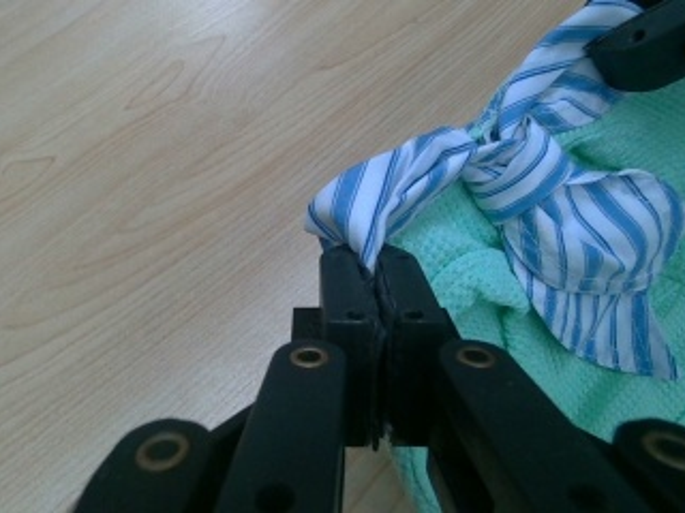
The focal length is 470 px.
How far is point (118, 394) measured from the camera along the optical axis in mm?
156

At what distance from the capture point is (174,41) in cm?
22.1

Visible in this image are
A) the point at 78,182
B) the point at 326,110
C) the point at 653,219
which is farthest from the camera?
the point at 326,110

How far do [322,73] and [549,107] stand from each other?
0.129 meters

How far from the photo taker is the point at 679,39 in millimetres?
115

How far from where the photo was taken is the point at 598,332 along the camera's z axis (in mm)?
136

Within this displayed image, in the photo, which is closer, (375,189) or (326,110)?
(375,189)

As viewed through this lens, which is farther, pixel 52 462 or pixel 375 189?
pixel 52 462

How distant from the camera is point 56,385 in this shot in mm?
155

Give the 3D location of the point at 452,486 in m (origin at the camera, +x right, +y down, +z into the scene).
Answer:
(0.016, 0.033, 0.068)

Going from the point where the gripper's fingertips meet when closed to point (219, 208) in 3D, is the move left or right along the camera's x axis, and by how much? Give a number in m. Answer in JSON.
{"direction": "left", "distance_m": 0.053}

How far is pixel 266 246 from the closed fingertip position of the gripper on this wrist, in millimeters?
76

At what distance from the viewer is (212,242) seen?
180 millimetres

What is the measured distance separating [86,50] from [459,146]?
0.670ft

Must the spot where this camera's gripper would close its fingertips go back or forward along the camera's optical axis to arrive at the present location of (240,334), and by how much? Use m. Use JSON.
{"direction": "forward", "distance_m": 0.053}

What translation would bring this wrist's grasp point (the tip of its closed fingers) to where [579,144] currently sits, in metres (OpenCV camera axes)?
(0.061, -0.038, 0.014)

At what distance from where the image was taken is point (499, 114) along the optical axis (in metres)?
0.104

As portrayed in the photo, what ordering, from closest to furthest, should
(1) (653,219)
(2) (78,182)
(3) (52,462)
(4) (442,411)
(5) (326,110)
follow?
(4) (442,411) → (1) (653,219) → (3) (52,462) → (2) (78,182) → (5) (326,110)

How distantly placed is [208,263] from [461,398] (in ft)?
0.438

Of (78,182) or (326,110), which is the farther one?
(326,110)

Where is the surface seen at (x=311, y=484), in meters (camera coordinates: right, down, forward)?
(-0.003, 0.024, 0.049)

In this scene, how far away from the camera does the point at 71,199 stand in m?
0.184

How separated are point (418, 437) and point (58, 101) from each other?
0.214 m

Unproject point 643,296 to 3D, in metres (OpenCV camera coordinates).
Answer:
(0.084, 0.011, 0.135)

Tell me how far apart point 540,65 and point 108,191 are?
0.163 m

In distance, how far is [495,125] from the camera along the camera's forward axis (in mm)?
104

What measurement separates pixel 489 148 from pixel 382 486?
0.111 m
